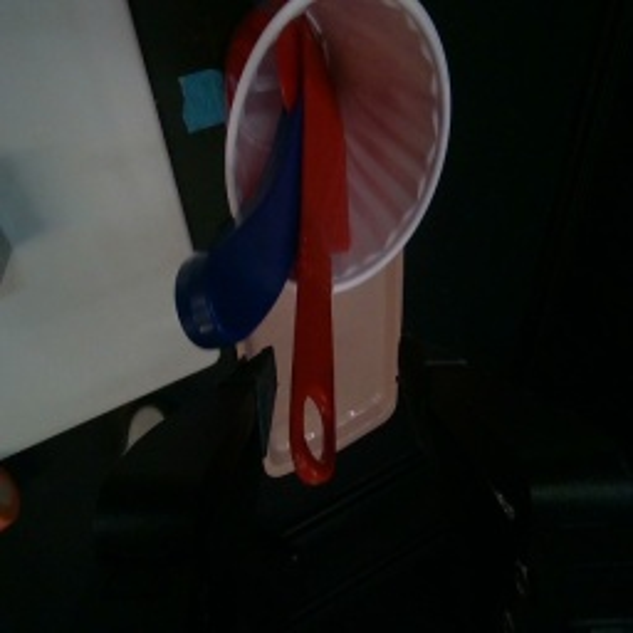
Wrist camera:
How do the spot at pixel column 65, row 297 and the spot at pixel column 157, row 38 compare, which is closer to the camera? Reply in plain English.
Of the spot at pixel column 65, row 297 and the spot at pixel column 157, row 38, the one in front from the camera's view is the spot at pixel column 157, row 38.
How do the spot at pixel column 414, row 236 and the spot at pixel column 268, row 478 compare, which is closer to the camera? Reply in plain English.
Of the spot at pixel column 414, row 236 and the spot at pixel column 268, row 478, the one in front from the camera's view is the spot at pixel column 414, row 236.
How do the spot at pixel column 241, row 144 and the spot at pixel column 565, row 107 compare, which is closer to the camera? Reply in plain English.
Of the spot at pixel column 241, row 144 and the spot at pixel column 565, row 107, the one in front from the camera's view is the spot at pixel column 241, row 144.
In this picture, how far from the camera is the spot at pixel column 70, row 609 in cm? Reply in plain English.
The spot at pixel column 70, row 609 is at a depth of 34.9 cm.
